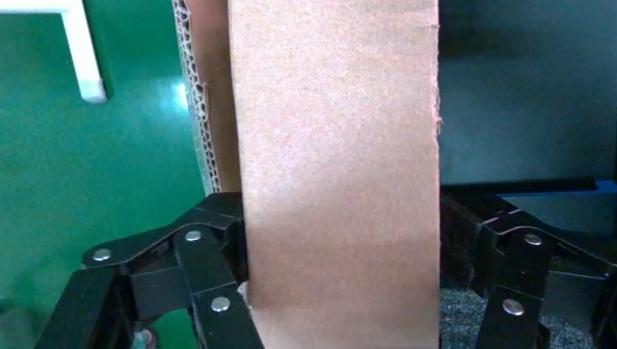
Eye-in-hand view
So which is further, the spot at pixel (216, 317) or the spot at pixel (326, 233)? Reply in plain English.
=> Checking the spot at pixel (216, 317) against the spot at pixel (326, 233), the farther from the camera turns out to be the spot at pixel (326, 233).
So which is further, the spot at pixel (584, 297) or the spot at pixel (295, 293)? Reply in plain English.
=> Checking the spot at pixel (584, 297) against the spot at pixel (295, 293), the farther from the camera turns out to be the spot at pixel (295, 293).
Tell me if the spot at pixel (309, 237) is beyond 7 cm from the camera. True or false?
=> true
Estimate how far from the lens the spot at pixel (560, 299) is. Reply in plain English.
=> From where the picture was taken, the spot at pixel (560, 299) is about 11.3 cm away.
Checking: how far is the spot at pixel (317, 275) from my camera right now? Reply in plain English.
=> The photo places the spot at pixel (317, 275) at a depth of 13.1 cm.
